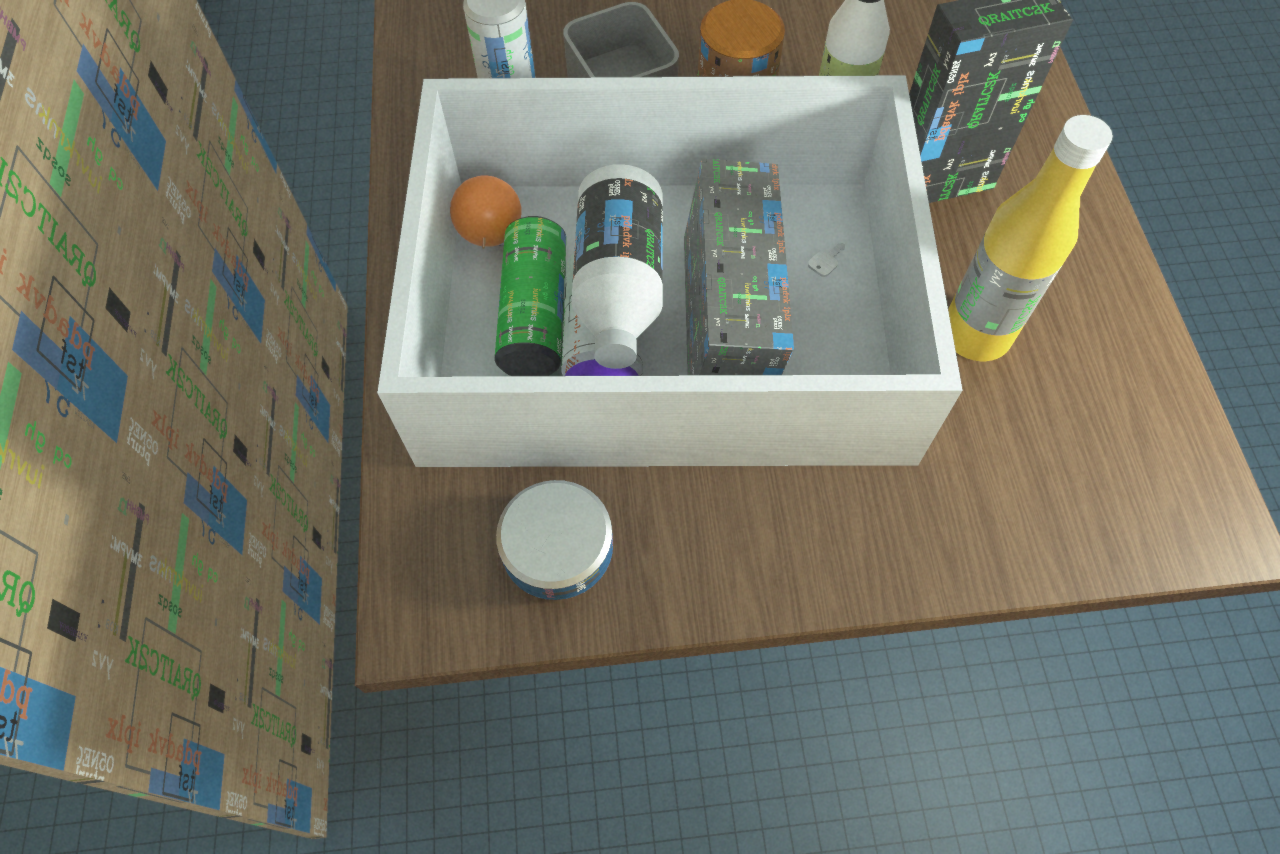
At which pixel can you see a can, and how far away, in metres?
(555, 539), 0.689 metres

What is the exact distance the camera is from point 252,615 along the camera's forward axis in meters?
1.219

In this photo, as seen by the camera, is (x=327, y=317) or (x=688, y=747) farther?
(x=327, y=317)

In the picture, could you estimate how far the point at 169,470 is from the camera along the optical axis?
3.371 feet

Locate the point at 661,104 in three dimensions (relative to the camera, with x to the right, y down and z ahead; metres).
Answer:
(0.018, -0.271, 0.796)

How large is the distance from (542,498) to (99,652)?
0.465 meters

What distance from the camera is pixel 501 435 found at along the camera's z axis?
707 millimetres

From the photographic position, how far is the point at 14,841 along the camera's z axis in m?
1.418

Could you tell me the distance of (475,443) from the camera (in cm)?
71.9

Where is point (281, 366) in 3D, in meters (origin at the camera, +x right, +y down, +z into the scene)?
(-0.541, -0.091, 1.431)

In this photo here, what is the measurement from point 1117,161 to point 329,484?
1727mm

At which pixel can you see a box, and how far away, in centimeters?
[980,87], 75.5 centimeters

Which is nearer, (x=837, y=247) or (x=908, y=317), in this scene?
(x=908, y=317)

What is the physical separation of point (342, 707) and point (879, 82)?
4.024 ft

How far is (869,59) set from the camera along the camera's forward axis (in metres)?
0.817

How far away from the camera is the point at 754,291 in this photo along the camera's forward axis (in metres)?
0.704

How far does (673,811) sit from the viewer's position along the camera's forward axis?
1429 mm

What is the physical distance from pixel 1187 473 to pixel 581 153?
56.9 cm

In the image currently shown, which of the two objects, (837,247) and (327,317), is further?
(327,317)
